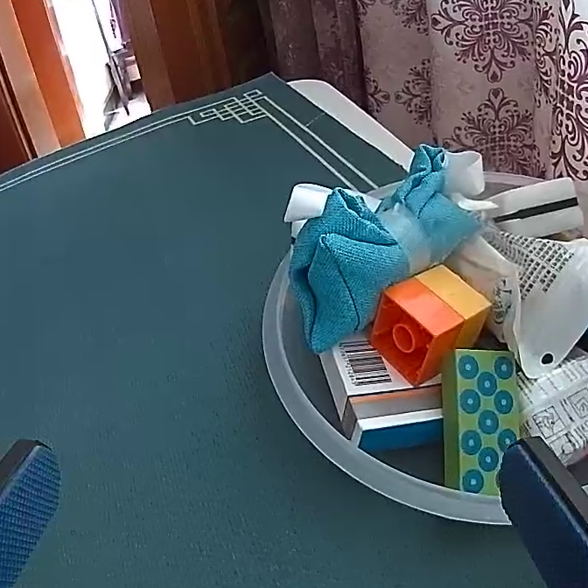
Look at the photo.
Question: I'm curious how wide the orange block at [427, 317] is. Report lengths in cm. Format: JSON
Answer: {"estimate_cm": 4.8}

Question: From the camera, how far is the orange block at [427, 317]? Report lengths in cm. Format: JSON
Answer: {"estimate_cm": 21.0}

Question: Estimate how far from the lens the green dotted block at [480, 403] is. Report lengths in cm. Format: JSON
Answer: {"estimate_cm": 20.0}

